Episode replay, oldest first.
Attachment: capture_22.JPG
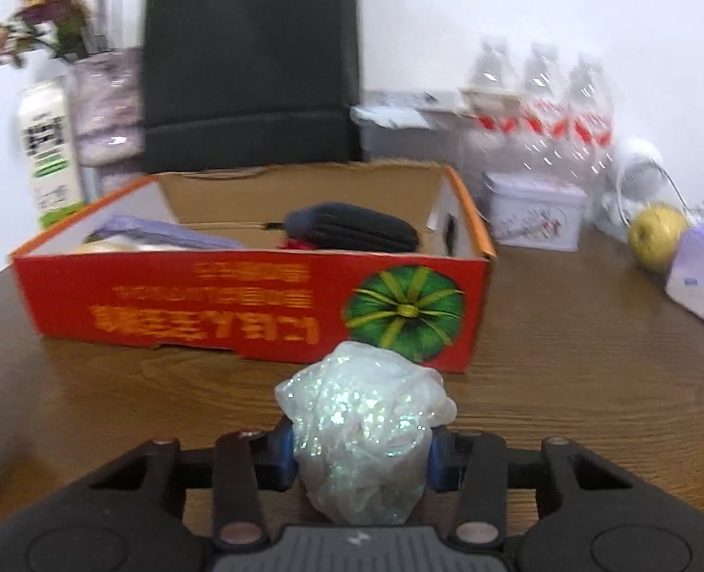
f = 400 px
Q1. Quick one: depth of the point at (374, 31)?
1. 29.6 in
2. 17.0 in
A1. 2

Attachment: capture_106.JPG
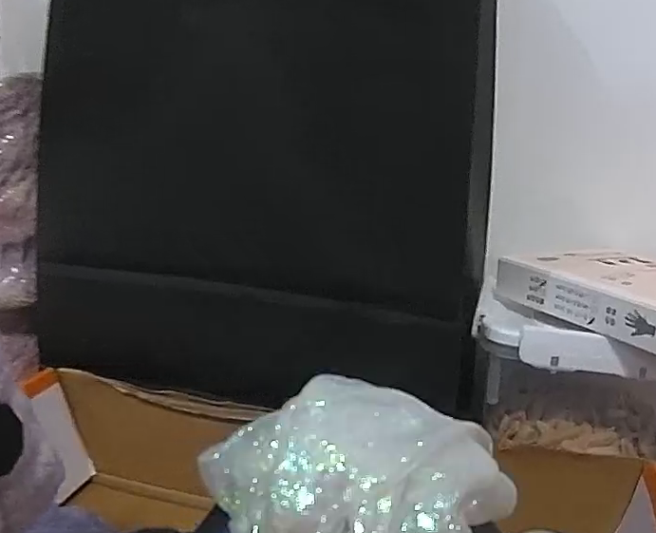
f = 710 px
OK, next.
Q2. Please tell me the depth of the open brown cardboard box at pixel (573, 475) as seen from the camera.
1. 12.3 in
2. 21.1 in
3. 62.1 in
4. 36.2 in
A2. 1

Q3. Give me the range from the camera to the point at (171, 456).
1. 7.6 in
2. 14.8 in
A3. 2

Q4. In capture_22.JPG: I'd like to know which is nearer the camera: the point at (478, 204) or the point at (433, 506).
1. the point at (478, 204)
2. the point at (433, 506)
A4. 2

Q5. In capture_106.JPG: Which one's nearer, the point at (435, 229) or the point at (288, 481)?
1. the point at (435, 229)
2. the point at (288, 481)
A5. 2

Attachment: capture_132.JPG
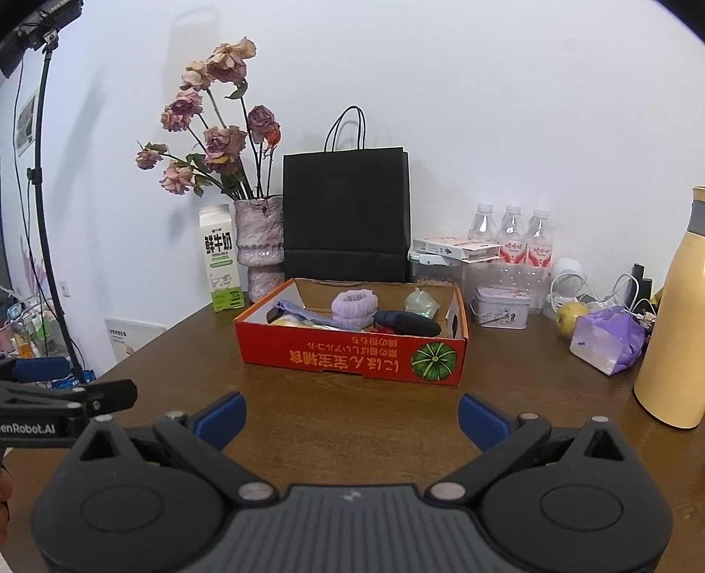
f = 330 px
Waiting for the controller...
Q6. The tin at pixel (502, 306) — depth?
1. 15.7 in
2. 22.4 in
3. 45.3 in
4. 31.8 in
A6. 2

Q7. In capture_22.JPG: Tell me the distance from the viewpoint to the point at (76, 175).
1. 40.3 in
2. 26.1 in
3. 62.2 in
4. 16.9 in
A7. 4

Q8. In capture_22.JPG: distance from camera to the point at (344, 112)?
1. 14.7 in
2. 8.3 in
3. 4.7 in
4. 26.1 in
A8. 1

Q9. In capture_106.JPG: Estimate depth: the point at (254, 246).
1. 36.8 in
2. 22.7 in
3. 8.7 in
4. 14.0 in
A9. 4

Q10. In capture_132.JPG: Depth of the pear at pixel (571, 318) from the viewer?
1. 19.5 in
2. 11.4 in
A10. 1

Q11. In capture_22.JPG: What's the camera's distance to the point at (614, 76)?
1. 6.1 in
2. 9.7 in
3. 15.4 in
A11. 3

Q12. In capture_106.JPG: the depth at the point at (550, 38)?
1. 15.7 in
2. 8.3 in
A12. 1

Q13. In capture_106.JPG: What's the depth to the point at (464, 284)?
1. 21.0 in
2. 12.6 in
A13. 2

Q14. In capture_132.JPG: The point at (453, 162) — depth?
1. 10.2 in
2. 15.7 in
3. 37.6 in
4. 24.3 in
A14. 4

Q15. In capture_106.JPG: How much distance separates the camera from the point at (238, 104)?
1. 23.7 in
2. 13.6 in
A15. 2

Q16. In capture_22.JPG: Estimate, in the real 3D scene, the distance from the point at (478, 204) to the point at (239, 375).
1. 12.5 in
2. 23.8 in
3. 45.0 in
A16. 1

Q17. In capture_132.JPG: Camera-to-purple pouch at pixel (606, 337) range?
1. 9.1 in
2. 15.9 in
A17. 2

